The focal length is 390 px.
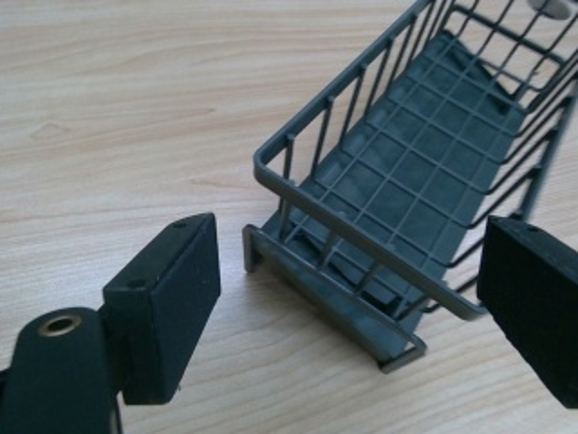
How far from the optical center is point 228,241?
23.1 centimetres

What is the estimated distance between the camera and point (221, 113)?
277 mm

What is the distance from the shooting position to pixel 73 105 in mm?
266

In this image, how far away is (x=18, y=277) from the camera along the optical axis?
8.20 inches

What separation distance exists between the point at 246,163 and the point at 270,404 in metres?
0.144

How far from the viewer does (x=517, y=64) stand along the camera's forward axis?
348 mm

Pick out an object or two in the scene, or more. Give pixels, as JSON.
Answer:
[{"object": "wire basket", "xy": [418, 172]}]

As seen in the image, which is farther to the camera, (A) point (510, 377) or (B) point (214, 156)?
(B) point (214, 156)

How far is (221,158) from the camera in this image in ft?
0.850

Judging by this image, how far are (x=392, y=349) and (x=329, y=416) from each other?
0.149 ft

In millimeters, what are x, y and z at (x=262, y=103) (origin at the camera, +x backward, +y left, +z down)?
(-286, 19, -82)

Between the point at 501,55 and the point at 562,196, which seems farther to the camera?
the point at 501,55

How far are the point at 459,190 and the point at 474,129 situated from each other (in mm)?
58

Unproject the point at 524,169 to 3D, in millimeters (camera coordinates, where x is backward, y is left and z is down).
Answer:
(-283, -177, -36)

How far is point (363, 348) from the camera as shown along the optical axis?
0.206 metres

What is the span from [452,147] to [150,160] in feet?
0.644

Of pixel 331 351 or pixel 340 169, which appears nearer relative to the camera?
pixel 331 351

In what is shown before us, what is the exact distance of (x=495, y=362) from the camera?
0.694 feet
